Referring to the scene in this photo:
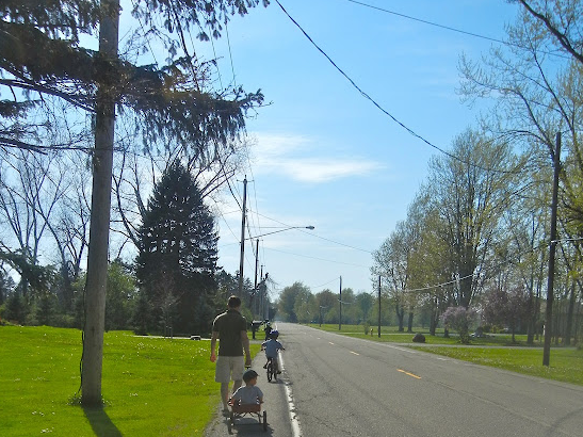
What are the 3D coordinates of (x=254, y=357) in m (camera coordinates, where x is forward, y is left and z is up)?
(26.74, 1.52, -5.66)

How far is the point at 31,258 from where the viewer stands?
751 centimetres

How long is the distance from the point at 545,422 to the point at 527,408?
172 cm

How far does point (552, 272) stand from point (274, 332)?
55.3 ft

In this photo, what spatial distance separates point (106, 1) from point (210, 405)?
7.37m

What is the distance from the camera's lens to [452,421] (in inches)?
415

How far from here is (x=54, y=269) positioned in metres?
7.85

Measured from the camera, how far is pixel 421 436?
9186 mm

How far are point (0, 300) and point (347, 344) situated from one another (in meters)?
28.2

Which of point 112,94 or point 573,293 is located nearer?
point 112,94

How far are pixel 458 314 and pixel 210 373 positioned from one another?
4436 cm

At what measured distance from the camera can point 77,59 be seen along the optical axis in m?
7.76

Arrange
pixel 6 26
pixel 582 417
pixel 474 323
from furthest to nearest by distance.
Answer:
pixel 474 323 > pixel 582 417 > pixel 6 26

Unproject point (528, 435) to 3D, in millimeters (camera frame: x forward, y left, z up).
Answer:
(9440, -3376, -3096)

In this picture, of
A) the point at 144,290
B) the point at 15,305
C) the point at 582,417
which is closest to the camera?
the point at 582,417

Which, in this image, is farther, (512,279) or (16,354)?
(512,279)

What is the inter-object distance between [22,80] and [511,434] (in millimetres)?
8089

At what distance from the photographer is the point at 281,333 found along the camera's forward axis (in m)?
65.1

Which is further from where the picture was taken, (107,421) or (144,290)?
(144,290)

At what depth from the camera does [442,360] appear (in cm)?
2817

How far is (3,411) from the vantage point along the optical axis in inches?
401

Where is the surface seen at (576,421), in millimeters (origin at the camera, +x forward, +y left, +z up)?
(11095, -4767, -3402)

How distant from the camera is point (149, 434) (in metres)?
9.01
